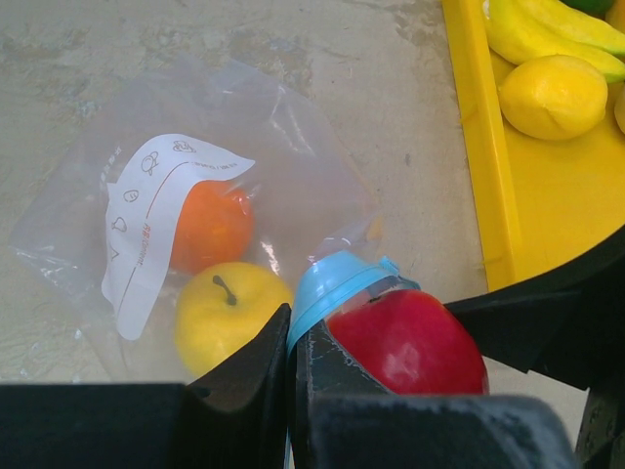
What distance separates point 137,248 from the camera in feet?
0.793

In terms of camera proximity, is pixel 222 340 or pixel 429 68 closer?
pixel 222 340

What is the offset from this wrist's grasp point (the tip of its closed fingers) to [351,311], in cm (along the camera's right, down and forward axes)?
(2.0, 0.4, 1.6)

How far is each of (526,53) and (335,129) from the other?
0.185 m

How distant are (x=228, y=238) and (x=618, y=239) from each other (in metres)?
0.209

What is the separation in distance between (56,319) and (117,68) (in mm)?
202

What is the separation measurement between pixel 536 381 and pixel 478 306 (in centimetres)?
21.6

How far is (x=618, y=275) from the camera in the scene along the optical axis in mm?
132

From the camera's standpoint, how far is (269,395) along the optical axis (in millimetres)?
71

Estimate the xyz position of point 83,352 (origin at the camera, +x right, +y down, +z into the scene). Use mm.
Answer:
(-163, 84, 300)

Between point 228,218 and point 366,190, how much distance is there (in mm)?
129

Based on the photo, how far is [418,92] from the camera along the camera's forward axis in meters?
0.376

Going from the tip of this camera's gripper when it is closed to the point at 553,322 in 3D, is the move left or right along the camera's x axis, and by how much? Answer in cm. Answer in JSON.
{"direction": "right", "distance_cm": 9.8}

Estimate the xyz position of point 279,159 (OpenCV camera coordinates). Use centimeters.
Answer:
(-2.7, -6.1, 34.4)

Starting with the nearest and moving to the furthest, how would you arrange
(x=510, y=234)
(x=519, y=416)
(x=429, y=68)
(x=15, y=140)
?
1. (x=519, y=416)
2. (x=510, y=234)
3. (x=15, y=140)
4. (x=429, y=68)

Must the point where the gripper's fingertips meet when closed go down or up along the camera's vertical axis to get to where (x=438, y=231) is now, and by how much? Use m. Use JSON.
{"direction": "up", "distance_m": 0.028}

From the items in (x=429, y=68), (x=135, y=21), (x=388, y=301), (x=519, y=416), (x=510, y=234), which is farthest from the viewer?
(x=429, y=68)

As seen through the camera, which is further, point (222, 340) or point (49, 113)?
point (49, 113)

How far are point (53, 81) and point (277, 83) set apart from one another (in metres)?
0.178

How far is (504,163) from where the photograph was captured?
0.302m

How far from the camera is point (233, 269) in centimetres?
25.9

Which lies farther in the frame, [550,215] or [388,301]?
[550,215]

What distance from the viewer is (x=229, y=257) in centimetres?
27.7

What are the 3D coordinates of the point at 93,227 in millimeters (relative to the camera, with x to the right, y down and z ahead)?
(-165, -5, 318)

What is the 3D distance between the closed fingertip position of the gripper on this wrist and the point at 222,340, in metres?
0.104

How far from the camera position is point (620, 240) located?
5.25 inches

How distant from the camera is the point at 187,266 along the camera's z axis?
0.869ft
